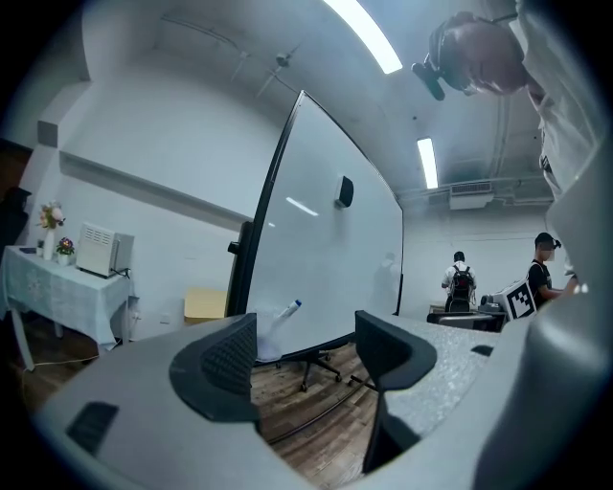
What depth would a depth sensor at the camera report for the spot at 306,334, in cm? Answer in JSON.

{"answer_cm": 37.6}

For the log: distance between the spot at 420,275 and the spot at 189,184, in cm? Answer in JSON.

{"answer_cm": 460.3}

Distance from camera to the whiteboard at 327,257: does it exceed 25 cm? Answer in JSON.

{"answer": true}

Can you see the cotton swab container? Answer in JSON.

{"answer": false}

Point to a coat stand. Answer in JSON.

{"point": null}

